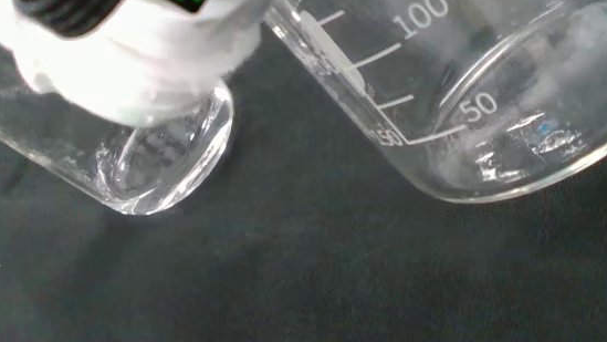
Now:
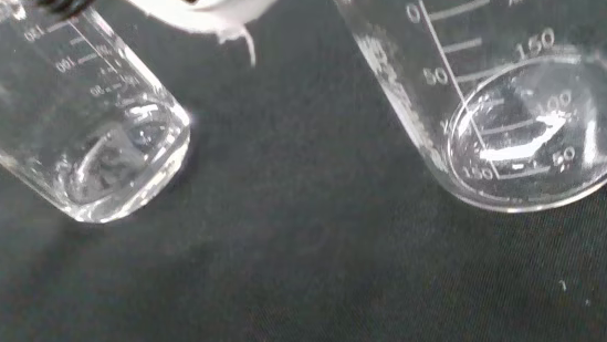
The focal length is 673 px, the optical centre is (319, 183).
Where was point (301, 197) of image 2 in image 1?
[356, 190]
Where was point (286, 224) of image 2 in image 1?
[342, 221]
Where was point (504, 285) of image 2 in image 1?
[600, 301]
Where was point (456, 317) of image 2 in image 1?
[544, 338]
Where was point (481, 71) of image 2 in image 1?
moved
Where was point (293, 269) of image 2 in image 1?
[353, 274]
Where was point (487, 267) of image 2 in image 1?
[578, 279]
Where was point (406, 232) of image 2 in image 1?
[479, 234]
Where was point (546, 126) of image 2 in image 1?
moved
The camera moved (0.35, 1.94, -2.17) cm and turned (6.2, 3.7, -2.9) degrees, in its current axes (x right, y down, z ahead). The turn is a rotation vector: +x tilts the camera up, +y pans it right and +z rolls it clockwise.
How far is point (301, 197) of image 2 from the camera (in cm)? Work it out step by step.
In image 1: (356, 190)
Lens distortion: small
Without the rotation = (356, 190) rotated by (-6.2, -3.7, 2.9) degrees = (310, 264)
Shift in y = 264 − 197 = 67 px
Pixels from centre = 264 − 183 = 81 px
Depth = (focal length × move down − pixels from centre × move ahead) / shift = (673 × 1.94 − 81 × (-2.17)) / 67 = (1305.62 − (-175.77)) / 67 = 1481.39 / 67 = 22.1 cm
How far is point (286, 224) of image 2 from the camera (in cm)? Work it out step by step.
In image 1: (342, 221)
Lens distortion: small
Without the rotation = (342, 221) rotated by (-6.2, -3.7, 2.9) degrees = (295, 295)
Shift in y = 295 − 224 = 71 px
Pixels from centre = 295 − 183 = 112 px
Depth = (focal length × move down − pixels from centre × move ahead) / shift = (673 × 1.94 − 112 × (-2.17)) / 71 = (1305.62 − (-243.04)) / 71 = 1548.66 / 71 = 21.8 cm
